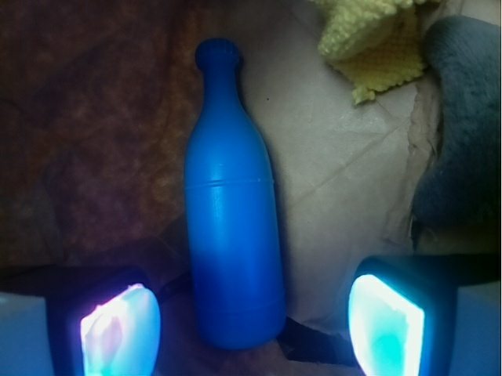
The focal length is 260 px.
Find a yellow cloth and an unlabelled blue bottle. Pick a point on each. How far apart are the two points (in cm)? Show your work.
Yellow cloth: pixel (368, 38), depth: about 6.7 cm
Unlabelled blue bottle: pixel (232, 219), depth: about 8.7 cm
Difference in the image plane: about 6.3 cm
Depth difference = 8.7 - 6.7 = 2.0 cm
Total distance = sqrt(difference in the image plane^2 + depth difference^2) = sqrt(6.3^2 + 2.0^2) = 6.6 cm
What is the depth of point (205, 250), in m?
0.089
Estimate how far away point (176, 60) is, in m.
0.101
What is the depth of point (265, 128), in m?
0.101
